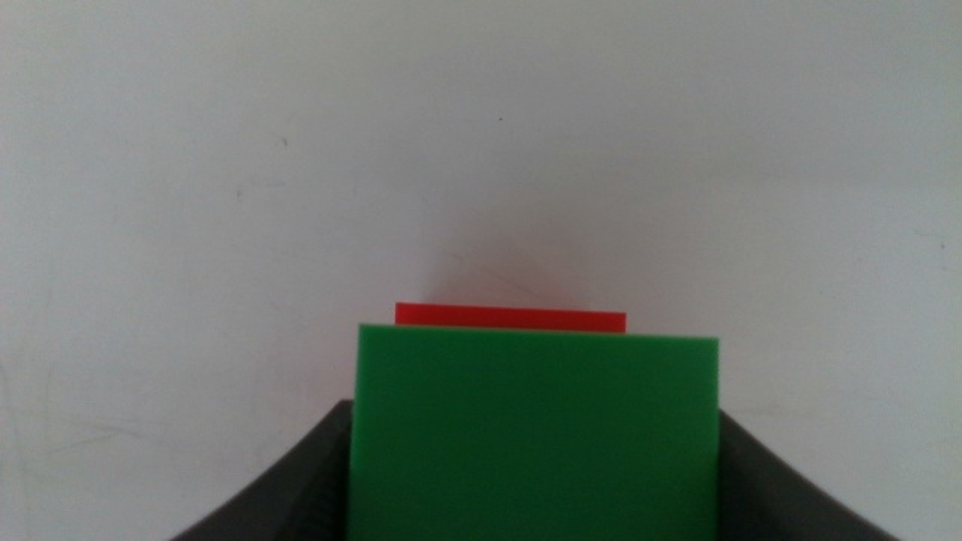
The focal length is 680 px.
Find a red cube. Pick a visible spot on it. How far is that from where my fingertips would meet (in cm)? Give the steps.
Where the fingertips would meet: at (519, 450), depth: about 11.9 cm
Red cube: at (511, 317), depth: about 19.3 cm
Ahead = object depth - fingertip depth = 19.3 - 11.9 = 7.4 cm
Right of the fingertips: about 0.2 cm
Down from the fingertips: about -1.8 cm
Total distance = sqrt(ahead^2 + right^2 + down^2) = sqrt(7.4^2 + 0.2^2 + (-1.8)^2) = 7.6 cm
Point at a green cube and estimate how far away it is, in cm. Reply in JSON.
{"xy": [532, 429], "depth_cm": 10.4}
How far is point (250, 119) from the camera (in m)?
0.202
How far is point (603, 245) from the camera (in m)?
0.199
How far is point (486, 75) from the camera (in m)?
0.202
